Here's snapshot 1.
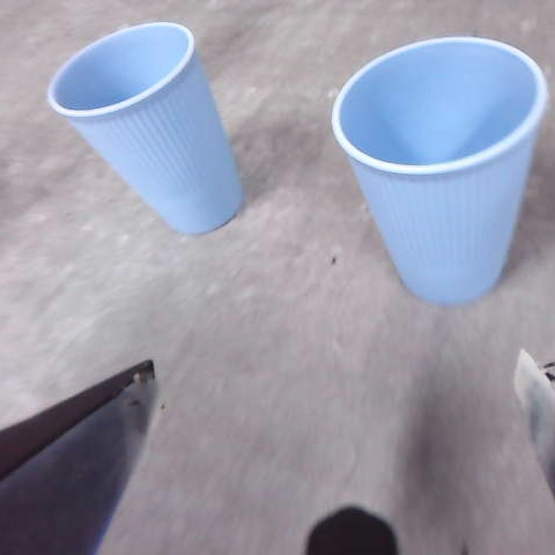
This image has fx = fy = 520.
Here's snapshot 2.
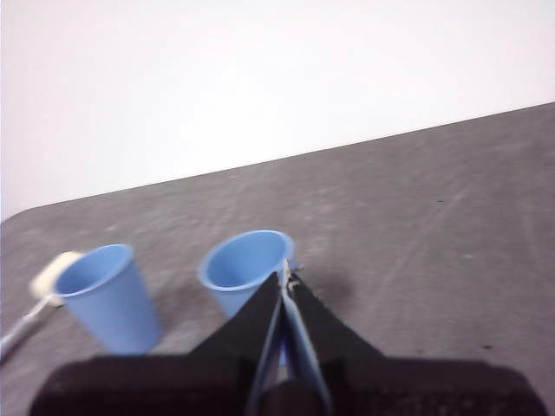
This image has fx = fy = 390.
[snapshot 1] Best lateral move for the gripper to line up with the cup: left.
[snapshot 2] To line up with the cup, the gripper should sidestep left.
